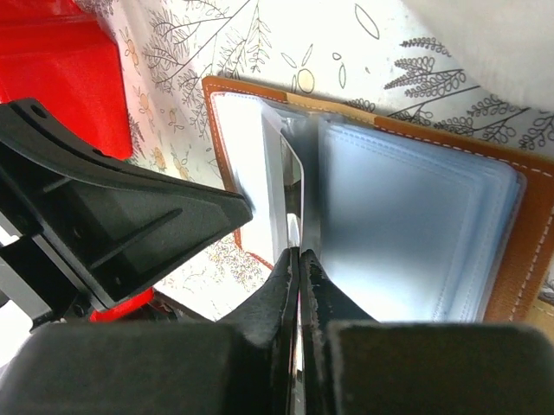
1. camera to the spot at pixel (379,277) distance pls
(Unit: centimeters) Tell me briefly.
From the lens, the spot at pixel (379,277) is about 13.3 cm away.
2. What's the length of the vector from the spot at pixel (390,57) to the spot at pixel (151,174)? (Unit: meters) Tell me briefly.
Going straight from the spot at pixel (390,57) to the spot at pixel (151,174) covers 0.131 m.
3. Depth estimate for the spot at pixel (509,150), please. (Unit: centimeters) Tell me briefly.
The spot at pixel (509,150) lies at roughly 9.2 cm from the camera.
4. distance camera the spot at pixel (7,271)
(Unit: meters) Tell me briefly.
The distance from the camera to the spot at pixel (7,271) is 0.160 m.
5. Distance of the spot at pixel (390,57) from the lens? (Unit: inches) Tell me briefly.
The spot at pixel (390,57) has a depth from the camera of 4.4 in.
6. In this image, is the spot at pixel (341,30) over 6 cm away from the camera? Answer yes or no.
yes
